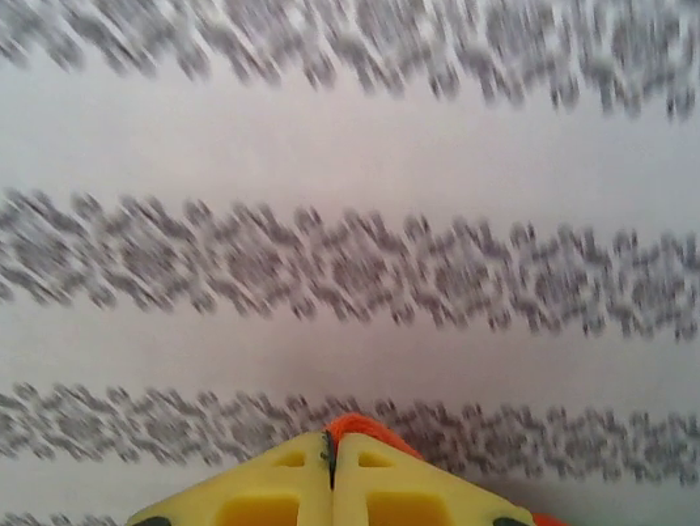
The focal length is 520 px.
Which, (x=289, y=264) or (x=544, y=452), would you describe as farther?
(x=544, y=452)

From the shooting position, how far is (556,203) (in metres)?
0.281

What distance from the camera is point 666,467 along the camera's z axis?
0.387 metres

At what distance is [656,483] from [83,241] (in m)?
0.436

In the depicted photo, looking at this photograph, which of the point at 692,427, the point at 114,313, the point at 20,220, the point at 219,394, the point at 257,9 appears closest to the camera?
the point at 257,9

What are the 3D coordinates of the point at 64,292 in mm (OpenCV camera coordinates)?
(-166, 17, 291)

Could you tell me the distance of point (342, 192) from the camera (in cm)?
27.2

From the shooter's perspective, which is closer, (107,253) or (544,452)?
(107,253)

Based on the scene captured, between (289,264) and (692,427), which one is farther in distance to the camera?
(692,427)

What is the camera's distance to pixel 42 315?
0.979 ft

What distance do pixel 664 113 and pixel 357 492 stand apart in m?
0.268

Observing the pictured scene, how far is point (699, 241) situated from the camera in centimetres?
29.5

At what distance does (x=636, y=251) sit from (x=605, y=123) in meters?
0.080

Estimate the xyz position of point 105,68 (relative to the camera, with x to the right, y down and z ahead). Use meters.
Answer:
(-0.115, -0.092, 0.237)

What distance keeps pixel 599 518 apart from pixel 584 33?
36.7cm

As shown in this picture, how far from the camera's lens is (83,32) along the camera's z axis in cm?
22.9

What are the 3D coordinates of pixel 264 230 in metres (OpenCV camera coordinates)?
(-0.047, -0.017, 0.280)

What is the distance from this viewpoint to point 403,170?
10.57 inches

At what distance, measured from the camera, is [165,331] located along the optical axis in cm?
30.8

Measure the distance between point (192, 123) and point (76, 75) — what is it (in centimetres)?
5.7

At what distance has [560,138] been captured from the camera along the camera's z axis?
10.41 inches

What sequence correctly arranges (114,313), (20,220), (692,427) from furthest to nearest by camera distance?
(692,427)
(114,313)
(20,220)
